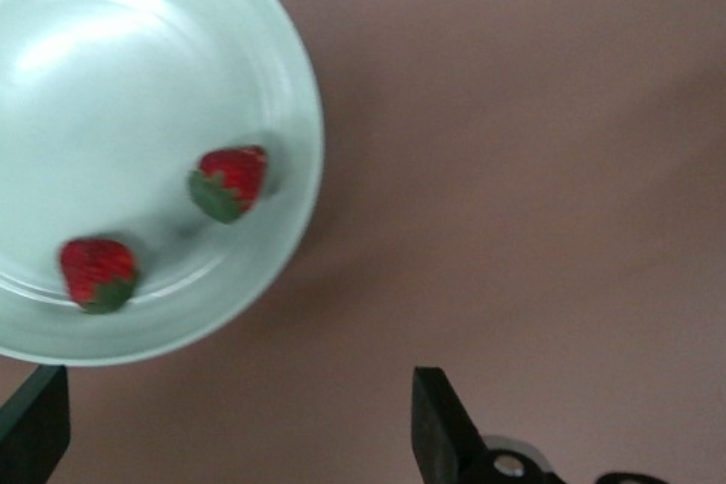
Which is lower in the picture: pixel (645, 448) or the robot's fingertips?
pixel (645, 448)

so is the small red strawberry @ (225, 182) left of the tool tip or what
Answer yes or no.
yes

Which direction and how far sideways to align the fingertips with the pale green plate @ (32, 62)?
left 0.094 m

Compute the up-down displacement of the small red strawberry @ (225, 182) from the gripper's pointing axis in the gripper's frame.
up 0.046 m

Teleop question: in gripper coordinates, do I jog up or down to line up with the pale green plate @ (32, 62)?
up

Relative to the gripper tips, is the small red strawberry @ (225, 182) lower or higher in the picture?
higher

